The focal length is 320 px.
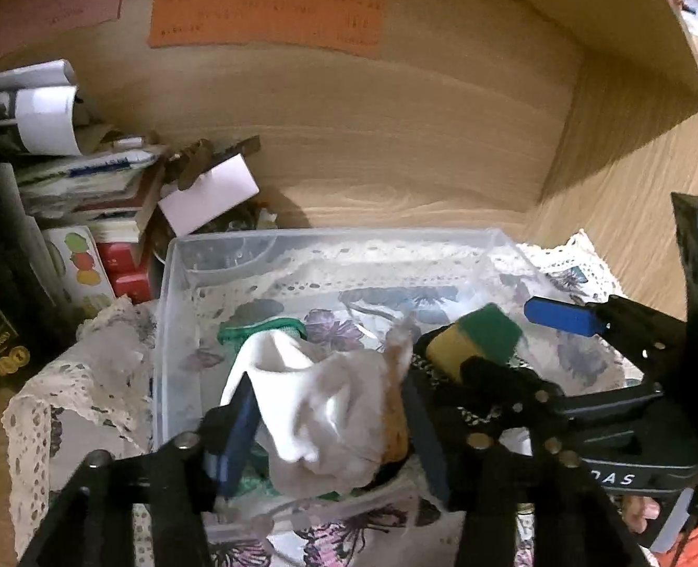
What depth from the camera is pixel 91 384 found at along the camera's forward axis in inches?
4.44

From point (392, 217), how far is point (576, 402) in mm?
309

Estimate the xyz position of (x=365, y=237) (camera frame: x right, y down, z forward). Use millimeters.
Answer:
(11, -32, 222)

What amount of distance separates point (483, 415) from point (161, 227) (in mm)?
250

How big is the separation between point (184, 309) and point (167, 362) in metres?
0.09

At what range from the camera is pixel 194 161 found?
195 mm

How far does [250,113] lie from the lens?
24.8 cm

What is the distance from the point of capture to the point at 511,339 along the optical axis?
173 millimetres

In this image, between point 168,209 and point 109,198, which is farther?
point 168,209

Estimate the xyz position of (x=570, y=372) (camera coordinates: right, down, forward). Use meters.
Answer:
(0.214, 0.082, 0.246)

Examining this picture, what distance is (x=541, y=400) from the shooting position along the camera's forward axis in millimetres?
110

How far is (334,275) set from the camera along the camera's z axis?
278mm

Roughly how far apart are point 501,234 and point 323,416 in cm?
22.3

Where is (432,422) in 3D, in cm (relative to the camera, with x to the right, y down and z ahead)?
(2.5, 4.0, 8.5)

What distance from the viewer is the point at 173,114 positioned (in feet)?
0.72

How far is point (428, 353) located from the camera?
17.4cm

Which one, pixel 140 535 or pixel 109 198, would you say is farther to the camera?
pixel 109 198

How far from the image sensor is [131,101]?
195mm

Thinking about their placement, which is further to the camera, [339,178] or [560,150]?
[560,150]

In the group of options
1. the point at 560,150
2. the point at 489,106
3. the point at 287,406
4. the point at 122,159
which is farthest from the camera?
the point at 560,150

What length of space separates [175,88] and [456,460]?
306 millimetres

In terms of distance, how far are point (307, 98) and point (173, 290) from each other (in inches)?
8.35

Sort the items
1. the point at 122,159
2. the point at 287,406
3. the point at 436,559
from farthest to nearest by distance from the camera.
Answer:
the point at 122,159 → the point at 436,559 → the point at 287,406
